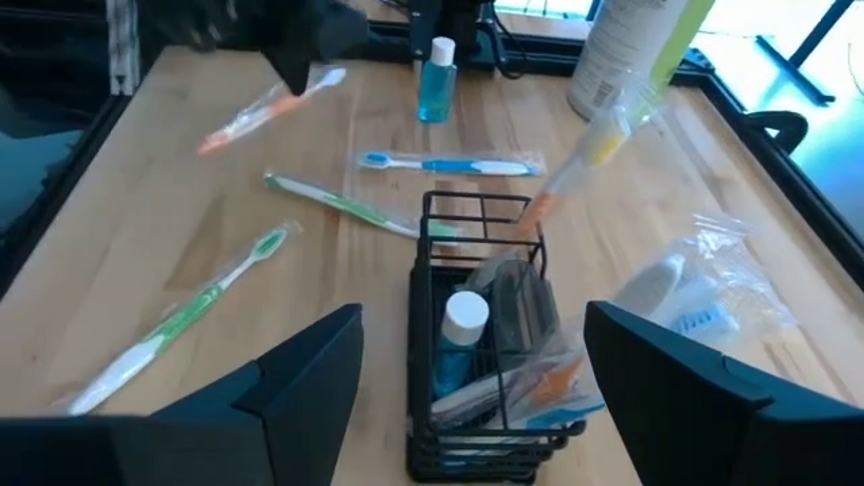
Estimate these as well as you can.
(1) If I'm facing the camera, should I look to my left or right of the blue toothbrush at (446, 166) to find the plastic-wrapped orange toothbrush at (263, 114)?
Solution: right
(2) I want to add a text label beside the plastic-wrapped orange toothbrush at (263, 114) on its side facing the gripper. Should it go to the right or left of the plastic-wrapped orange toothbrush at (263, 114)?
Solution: right
